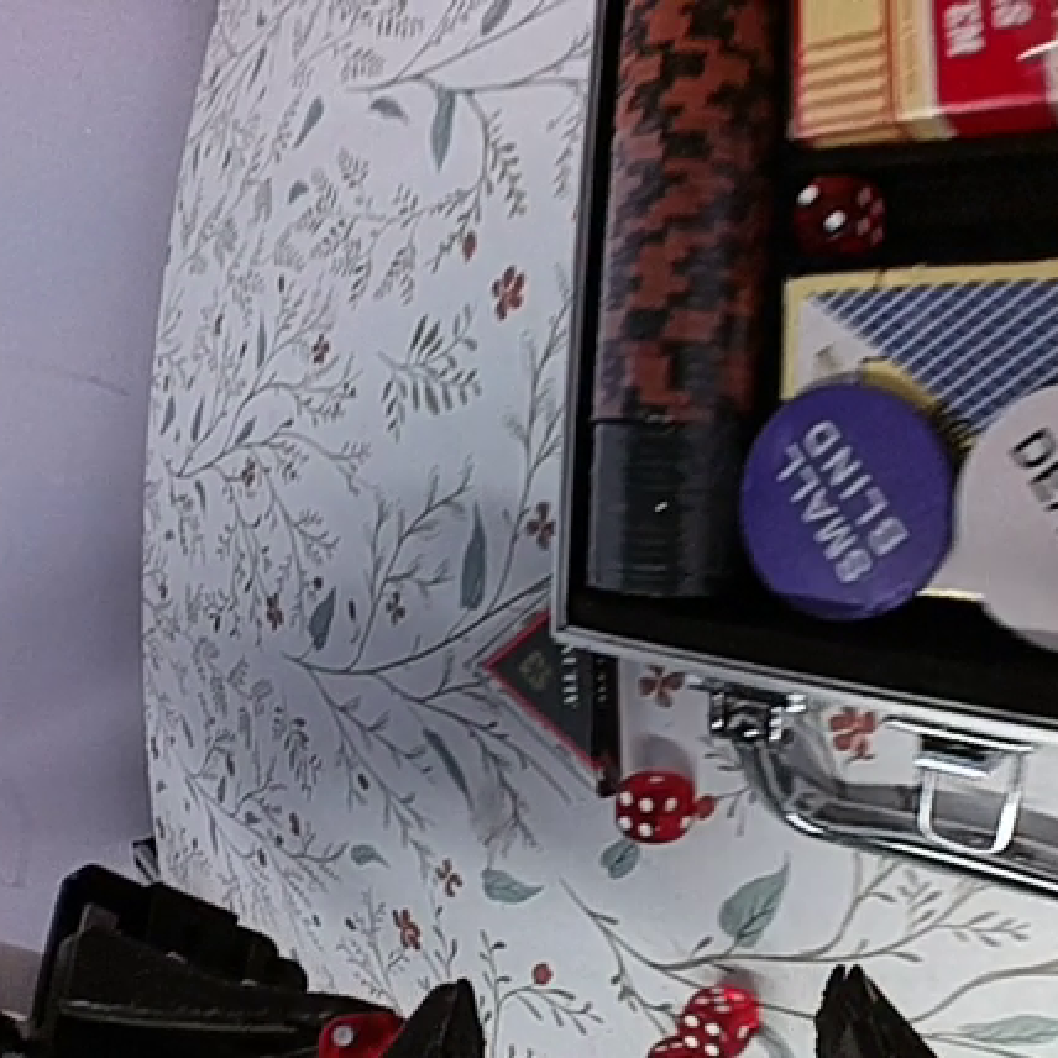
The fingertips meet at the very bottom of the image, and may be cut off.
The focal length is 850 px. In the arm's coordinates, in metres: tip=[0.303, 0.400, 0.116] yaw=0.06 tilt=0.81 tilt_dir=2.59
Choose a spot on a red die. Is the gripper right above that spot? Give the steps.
Red die: at (841, 216)
Where the gripper would land: (947, 824)
Error right in the image: about -0.014 m
Error up in the image: about 0.129 m
Image right, in the arm's axes = (cos(yaw), sin(yaw)) = (cos(0.06), sin(0.06)) = (0.998, 0.060)
Image up, in the arm's axes = (-sin(yaw), cos(yaw)) = (-0.060, 0.998)
Move = error right * image right + error up * image up = -0.014 * (0.998, 0.060) + 0.129 * (-0.060, 0.998) = (-0.022, 0.128) m
New position = tip + move = (0.303, 0.400) + (-0.022, 0.128) = (0.281, 0.528) m
Length of the move = sqrt((-0.022)^2 + 0.128^2) = 0.130 m
Lined up (within 0.02 m)? 0.130 >= 0.02, so no
